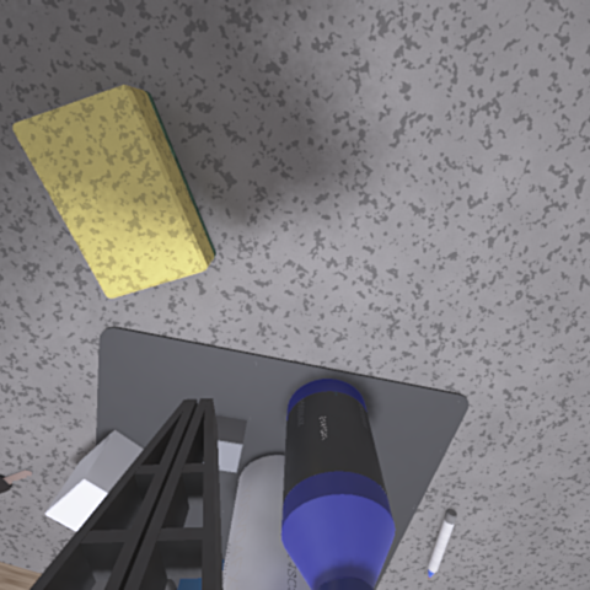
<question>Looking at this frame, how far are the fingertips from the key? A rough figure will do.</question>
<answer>approximately 0.32 metres</answer>
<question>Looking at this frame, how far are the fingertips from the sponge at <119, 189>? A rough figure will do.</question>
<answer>approximately 0.14 metres</answer>
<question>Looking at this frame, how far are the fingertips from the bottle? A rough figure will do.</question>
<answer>approximately 0.11 metres</answer>
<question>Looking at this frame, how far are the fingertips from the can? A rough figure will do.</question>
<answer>approximately 0.18 metres</answer>
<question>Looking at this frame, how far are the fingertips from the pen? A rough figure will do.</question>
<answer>approximately 0.34 metres</answer>
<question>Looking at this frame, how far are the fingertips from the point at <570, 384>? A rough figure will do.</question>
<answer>approximately 0.30 metres</answer>
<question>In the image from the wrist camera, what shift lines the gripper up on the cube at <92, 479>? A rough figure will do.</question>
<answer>left by 0.11 metres; down by 0.14 metres</answer>
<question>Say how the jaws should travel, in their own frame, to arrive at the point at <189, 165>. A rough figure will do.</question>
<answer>left by 0.04 metres; up by 0.06 metres; forward by 0.14 metres</answer>
